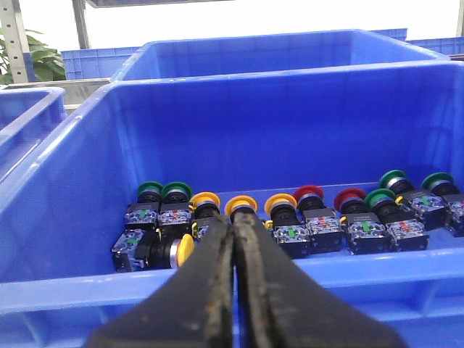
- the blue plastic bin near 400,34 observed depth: 122 cm
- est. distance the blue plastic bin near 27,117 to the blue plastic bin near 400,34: 123 cm
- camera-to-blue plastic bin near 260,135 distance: 44 cm
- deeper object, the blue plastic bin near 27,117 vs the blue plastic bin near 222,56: The blue plastic bin near 222,56
